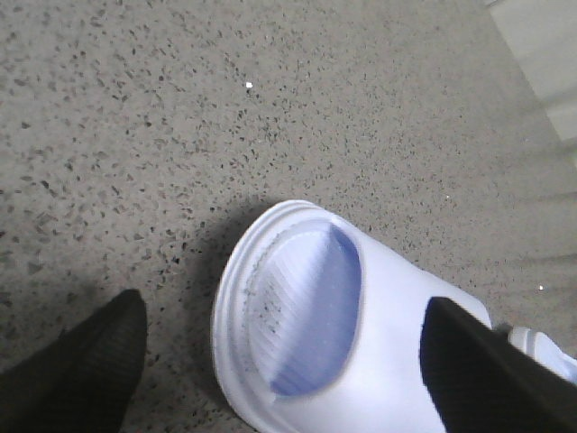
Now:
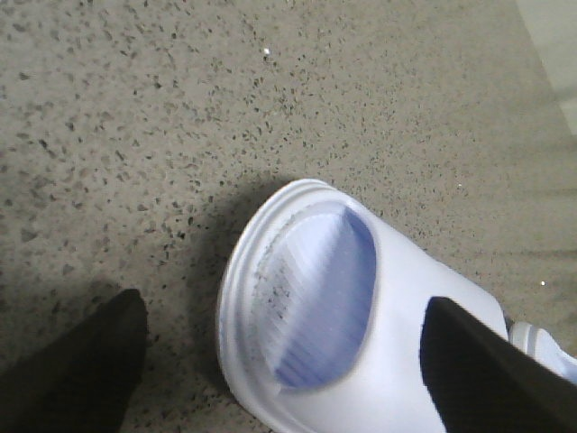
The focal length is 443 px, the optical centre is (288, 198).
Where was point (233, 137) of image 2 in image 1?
[221, 166]
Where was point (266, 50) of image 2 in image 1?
[248, 84]
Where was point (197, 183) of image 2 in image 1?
[189, 211]
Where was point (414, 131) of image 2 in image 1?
[397, 148]
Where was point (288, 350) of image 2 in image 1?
[283, 362]
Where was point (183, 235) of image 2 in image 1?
[177, 260]
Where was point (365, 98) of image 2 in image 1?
[347, 121]
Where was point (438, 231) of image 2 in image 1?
[428, 242]
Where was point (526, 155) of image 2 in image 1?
[514, 163]
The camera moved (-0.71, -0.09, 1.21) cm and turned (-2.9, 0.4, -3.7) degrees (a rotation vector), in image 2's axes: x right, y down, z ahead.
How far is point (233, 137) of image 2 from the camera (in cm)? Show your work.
In image 1: (221, 166)
Lens distortion: small
Corrected for the turn = (221, 166) rotated by (2.9, -0.4, 3.7) degrees = (220, 139)
Shift in x = 220 - 233 = -13 px
Pixels from centre = 220 - 288 = -68 px
Depth = (focal length × move right - pixels from centre × move ahead) / shift = (443 × (-0.71) - (-68) × 1.21) / (-13) = (-314.53 - (-82.28)) / (-13) = -232.25 / (-13) = 17.9 cm
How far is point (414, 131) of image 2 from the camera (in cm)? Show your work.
In image 1: (397, 148)
Lens distortion: small
Corrected for the turn = (397, 148) rotated by (2.9, -0.4, 3.7) degrees = (398, 132)
Shift in x = 398 - 414 = -16 px
Pixels from centre = 398 - 288 = 110 px
Depth = (focal length × move right - pixels from centre × move ahead) / shift = (443 × (-0.71) - 110 × 1.21) / (-16) = (-314.53 - 133.1) / (-16) = -447.63 / (-16) = 28.0 cm
